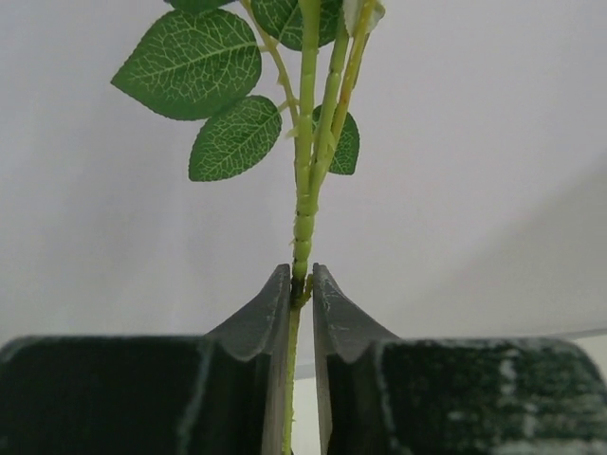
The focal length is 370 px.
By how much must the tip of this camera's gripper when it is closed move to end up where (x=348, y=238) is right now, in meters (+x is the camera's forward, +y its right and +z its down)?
(0.240, 0.046, -0.009)

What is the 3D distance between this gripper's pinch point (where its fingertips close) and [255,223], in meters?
0.22

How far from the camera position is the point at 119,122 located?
0.922 feet

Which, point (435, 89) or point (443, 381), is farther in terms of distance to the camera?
point (435, 89)

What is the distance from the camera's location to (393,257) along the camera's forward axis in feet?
1.37

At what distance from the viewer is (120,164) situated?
301 millimetres

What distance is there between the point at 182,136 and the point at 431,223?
26.1cm

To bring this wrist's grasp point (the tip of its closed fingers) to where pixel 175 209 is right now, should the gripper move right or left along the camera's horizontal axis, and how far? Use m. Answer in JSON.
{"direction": "left", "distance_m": 0.117}

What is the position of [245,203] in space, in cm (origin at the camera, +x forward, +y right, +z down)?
(34.3, -5.7, -2.5)

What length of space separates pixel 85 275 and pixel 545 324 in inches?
24.51

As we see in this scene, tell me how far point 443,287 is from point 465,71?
10.42 inches

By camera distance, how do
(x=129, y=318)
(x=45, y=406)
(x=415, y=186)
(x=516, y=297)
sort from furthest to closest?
(x=516, y=297)
(x=129, y=318)
(x=415, y=186)
(x=45, y=406)

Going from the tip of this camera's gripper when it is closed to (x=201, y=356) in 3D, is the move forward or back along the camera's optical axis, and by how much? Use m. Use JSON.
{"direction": "back", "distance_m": 0.112}

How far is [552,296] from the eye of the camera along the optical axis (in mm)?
515

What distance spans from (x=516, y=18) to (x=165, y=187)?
0.31 metres

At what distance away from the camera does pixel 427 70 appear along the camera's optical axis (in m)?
0.29

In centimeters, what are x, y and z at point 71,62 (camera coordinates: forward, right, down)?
(25.2, -16.1, -11.6)

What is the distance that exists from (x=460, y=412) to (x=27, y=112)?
0.34 meters

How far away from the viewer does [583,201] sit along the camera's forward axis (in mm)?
410

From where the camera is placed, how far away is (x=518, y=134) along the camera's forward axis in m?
0.34

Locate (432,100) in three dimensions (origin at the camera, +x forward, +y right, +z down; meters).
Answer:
(0.308, 0.106, -0.109)

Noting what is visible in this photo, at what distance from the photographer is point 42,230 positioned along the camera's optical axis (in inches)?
12.95

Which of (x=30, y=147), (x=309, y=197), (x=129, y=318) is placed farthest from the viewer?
(x=129, y=318)

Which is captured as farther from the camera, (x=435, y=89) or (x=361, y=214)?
(x=361, y=214)

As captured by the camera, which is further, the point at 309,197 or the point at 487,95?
the point at 487,95

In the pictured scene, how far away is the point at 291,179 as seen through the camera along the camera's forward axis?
335 millimetres

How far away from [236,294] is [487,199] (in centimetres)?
28.9
